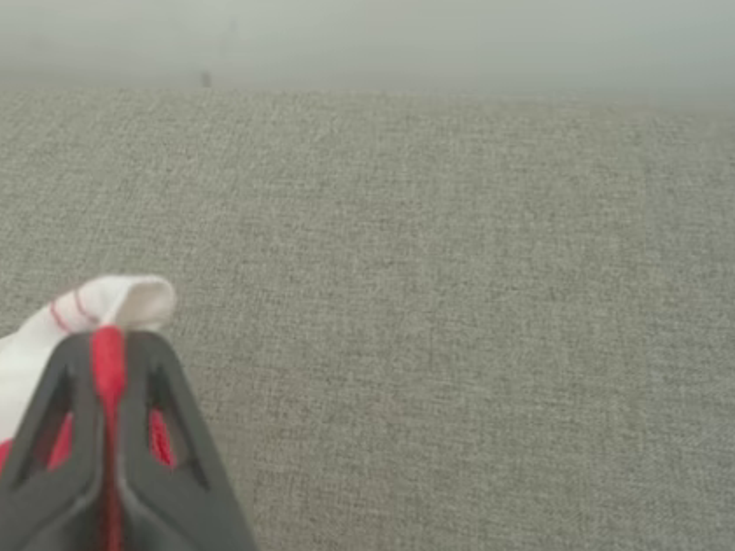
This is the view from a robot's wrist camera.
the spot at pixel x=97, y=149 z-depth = 285 millimeters.
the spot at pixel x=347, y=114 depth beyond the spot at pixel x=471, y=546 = 103 millimeters.
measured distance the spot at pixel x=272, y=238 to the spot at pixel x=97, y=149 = 76 millimeters.
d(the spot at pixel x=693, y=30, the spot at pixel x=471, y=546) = 289 millimeters.
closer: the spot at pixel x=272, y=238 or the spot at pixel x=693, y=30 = The spot at pixel x=272, y=238.
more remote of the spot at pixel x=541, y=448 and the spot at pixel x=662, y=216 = The spot at pixel x=662, y=216.
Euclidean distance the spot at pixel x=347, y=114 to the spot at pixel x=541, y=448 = 138 millimeters.
